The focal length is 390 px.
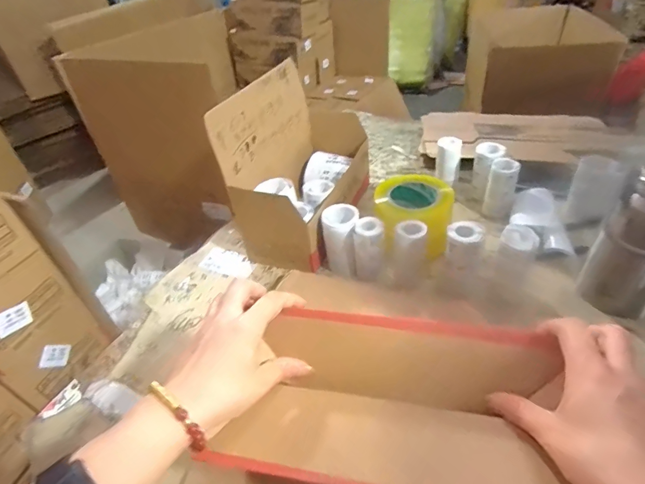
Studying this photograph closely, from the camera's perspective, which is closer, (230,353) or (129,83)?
(230,353)

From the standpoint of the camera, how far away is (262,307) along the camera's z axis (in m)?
0.333

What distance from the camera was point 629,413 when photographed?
0.234 metres

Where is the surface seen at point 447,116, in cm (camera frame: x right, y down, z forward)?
(35.9, -36.0, 112.8)

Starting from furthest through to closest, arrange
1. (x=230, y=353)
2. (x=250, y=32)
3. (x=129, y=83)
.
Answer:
(x=250, y=32)
(x=129, y=83)
(x=230, y=353)

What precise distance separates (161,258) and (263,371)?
967 mm

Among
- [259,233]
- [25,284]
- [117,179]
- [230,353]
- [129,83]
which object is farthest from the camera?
[117,179]

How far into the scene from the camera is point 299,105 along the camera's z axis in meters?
0.770

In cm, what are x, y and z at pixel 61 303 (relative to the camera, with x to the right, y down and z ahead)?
(-35.9, 8.4, 53.7)

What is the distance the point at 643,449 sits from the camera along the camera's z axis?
8.69 inches

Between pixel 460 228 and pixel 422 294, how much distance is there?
125 mm

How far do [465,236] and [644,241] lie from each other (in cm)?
20.0

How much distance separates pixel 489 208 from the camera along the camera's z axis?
725mm

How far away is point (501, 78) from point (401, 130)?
1.276 meters

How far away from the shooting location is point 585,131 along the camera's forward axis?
103.5 centimetres

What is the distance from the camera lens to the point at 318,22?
66.55 inches

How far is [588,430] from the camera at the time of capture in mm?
241

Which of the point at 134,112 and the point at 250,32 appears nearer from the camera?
the point at 134,112

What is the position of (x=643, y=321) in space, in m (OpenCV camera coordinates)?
(0.421, 0.105, 0.516)

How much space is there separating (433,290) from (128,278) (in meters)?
0.869

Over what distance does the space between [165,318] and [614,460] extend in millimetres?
558

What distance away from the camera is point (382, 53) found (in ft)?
5.775

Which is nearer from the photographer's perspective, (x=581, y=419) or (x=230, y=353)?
(x=581, y=419)
